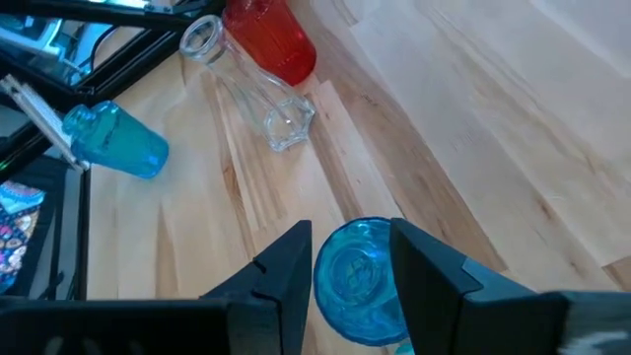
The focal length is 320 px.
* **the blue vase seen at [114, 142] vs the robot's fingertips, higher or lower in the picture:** higher
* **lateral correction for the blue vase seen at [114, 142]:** left
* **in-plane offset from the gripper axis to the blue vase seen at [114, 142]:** left 0.232 meters, then down 0.028 meters
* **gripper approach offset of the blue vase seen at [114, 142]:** 0.236 meters
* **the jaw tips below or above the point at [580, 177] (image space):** below
